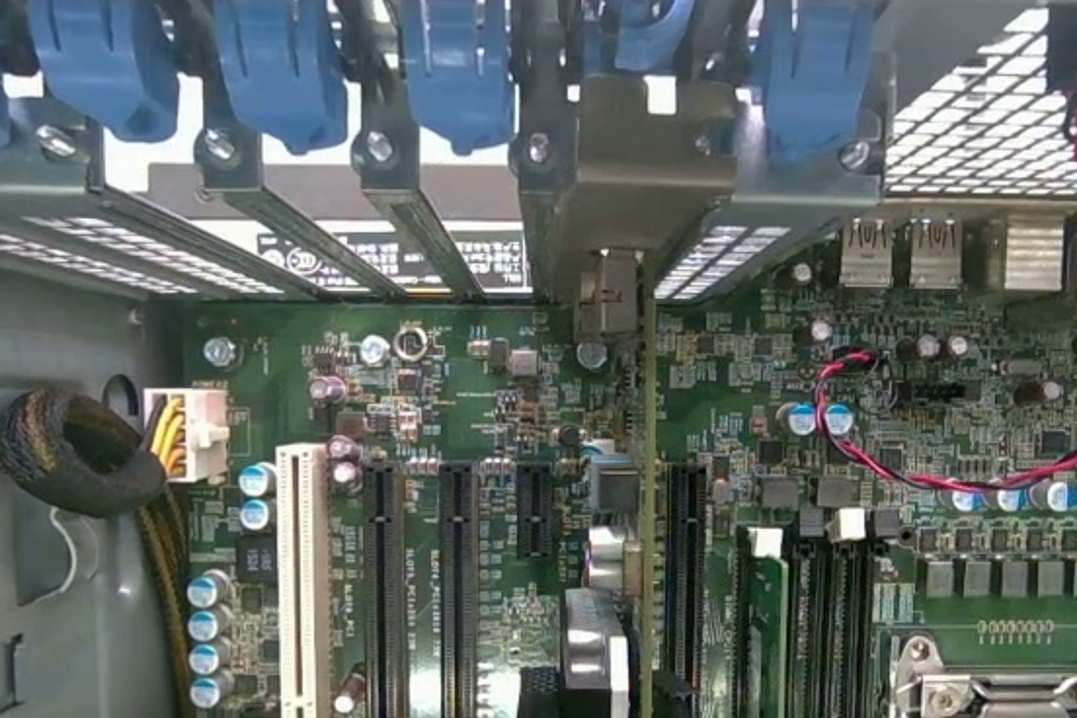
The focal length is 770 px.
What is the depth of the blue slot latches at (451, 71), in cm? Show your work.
Physical size: about 1.1 cm
Opposite edges: (406, 75), (505, 67)
Size in pixels = sqrt((505 - 406)^2 + (75 - 67)^2) = 99 px
Distance = focal length * physical size / size in pixels = 770 * 1.1 / 99 = 8.6 cm
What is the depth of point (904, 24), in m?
0.09
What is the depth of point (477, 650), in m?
0.21
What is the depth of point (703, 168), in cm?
9.7
